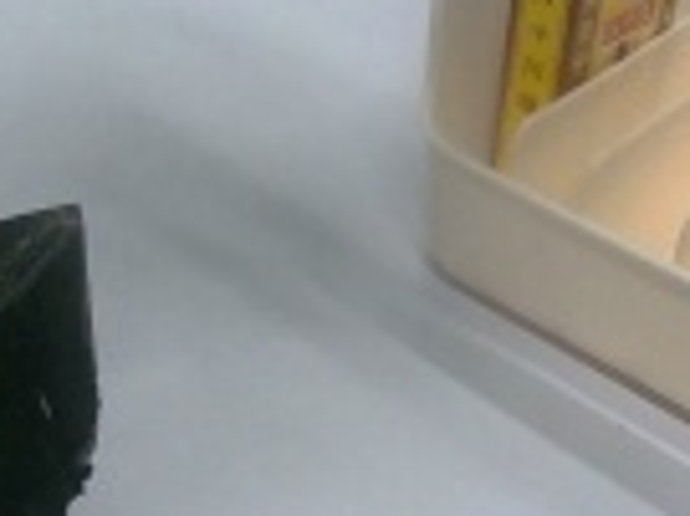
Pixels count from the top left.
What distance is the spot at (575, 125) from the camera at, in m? 0.304 meters
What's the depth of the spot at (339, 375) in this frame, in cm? 30.5 centimeters
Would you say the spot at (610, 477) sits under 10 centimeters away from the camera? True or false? false
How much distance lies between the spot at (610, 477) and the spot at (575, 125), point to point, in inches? 3.8 inches
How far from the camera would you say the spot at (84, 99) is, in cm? 40.7 centimeters
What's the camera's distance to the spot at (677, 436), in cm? 29.2 centimeters
